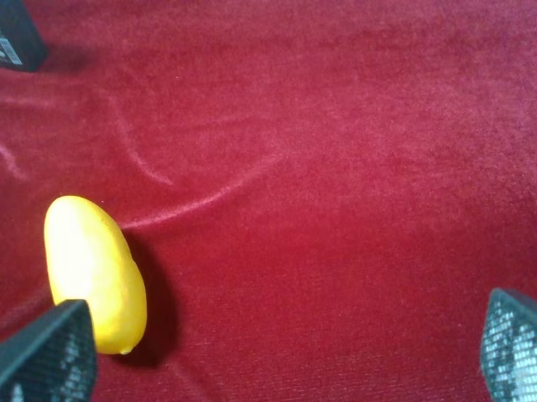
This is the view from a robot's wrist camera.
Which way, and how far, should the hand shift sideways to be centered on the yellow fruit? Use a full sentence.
To line the gripper up with the yellow fruit, it needs to move 5 inches left.
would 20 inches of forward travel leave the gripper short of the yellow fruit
no
